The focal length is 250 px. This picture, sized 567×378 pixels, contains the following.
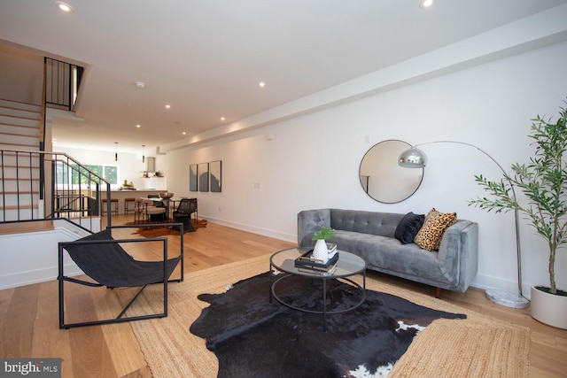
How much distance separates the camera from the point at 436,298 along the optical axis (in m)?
2.53

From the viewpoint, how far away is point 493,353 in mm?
1695

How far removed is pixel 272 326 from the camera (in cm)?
200

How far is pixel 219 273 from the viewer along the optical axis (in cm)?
318

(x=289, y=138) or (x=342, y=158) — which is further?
(x=289, y=138)

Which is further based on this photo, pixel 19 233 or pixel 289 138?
pixel 289 138

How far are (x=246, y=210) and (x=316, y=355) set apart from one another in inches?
187

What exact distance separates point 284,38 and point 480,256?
11.1ft

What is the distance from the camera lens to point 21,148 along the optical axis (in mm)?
4371

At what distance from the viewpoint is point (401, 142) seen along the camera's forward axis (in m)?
3.52

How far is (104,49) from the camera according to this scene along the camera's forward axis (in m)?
3.03

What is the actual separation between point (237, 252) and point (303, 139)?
8.10ft

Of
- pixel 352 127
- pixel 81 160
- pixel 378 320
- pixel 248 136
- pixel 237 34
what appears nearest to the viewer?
pixel 378 320

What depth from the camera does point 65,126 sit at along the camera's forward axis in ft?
21.9

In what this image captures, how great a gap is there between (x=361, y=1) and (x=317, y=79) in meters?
1.59

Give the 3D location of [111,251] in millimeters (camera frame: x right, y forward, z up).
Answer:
(-1698, 2424, -620)

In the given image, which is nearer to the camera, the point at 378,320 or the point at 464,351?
the point at 464,351

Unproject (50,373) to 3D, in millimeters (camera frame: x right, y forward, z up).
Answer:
(-1416, 1498, -1122)

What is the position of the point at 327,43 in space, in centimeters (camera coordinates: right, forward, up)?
(52, 289, 171)

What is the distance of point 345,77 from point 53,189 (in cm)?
437

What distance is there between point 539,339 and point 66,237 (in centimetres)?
475

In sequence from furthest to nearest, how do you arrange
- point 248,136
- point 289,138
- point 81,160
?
1. point 81,160
2. point 248,136
3. point 289,138

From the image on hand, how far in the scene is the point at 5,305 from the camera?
2.29 meters
